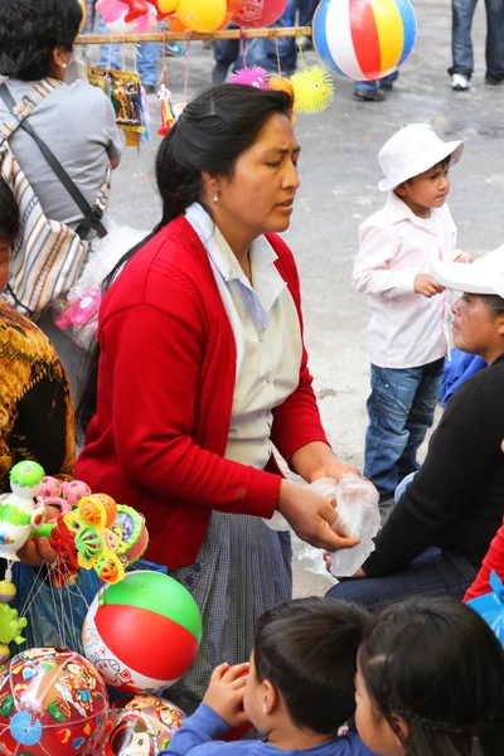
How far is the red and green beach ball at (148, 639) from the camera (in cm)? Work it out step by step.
Edges: (141, 570), (141, 694)
Real size ≈ 24.7 cm
Size in pixels = 694 − 570 = 124 px
Focal length ≈ 2020 px
Distance from the camera = focal length × real size / size in pixels = 2020 × 24.7 / 124 = 402.4 cm
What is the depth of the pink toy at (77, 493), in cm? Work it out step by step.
Edges: (63, 501), (86, 484)
Real size ≈ 5.6 cm
Size in pixels = √((86 − 63)² + (501 − 484)²) = 29 px
Distance from the camera = focal length × real size / size in pixels = 2020 × 5.6 / 29 = 390.1 cm
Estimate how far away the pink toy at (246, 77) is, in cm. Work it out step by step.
Edges: (228, 78), (268, 86)
Real size ≈ 11.8 cm
Size in pixels = √((268 − 228)² + (86 − 78)²) = 41 px
Distance from the camera = focal length × real size / size in pixels = 2020 × 11.8 / 41 = 581.4 cm
